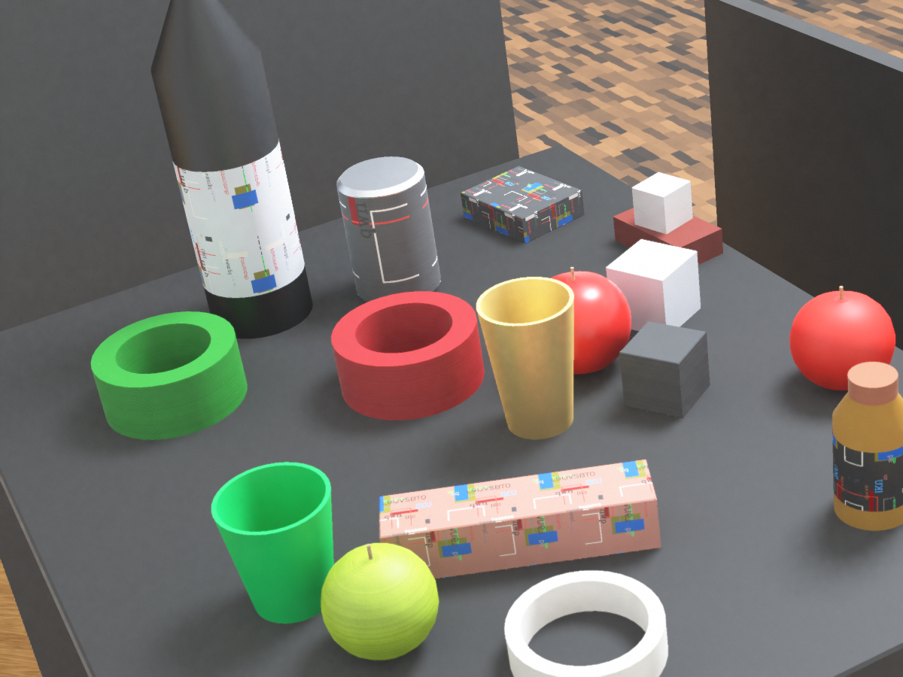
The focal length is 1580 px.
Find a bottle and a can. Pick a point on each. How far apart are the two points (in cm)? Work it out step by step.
Bottle: pixel (869, 449), depth ≈ 97.5 cm
Can: pixel (388, 227), depth ≈ 130.6 cm
Offset across the image ≈ 34.8 cm
Depth offset = 130.6 - 97.5 = 33.1 cm
Distance = √(offset across the image² + depth offset²) = √(34.8² + 33.1²) = 48.0 cm
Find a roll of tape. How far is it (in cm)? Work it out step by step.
Position in the image: (585, 598)
Opposite edges: (506, 623), (665, 623)
Apparent size = 665 - 506 = 159 px
Real size ≈ 9.4 cm
Depth = focal length × real size / apparent size = 1580 × 9.4 / 159 = 93.4 cm
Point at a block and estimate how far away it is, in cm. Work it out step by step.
Position in the image: (658, 283)
Opposite edges: (618, 287), (698, 279)
Apparent size = √((698 - 618)² + (287 - 279)²) = 80 px
Real size ≈ 6.6 cm
Depth = focal length × real size / apparent size = 1580 × 6.6 / 80 = 130.3 cm
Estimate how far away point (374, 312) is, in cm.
124.4
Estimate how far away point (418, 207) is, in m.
1.313
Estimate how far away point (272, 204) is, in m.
1.288
